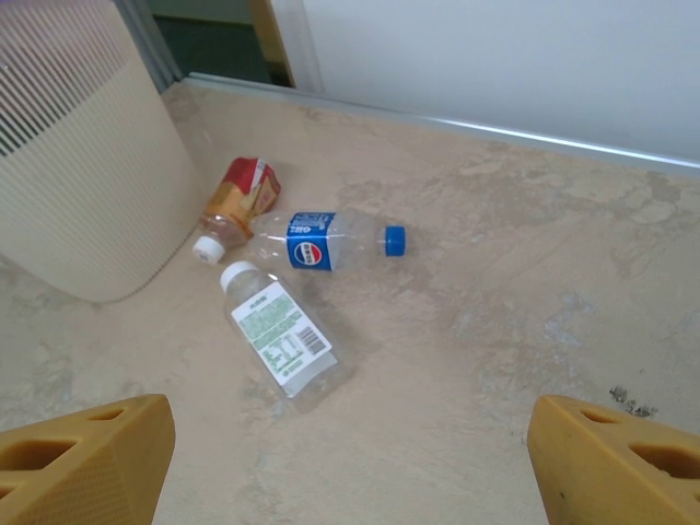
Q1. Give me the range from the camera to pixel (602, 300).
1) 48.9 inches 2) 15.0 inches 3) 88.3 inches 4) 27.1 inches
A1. 2

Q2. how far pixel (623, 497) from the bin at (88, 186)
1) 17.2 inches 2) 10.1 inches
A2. 1

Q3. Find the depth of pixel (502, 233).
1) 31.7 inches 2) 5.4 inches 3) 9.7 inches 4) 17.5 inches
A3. 4

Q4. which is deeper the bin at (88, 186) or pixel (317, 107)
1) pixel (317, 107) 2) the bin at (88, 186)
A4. 1

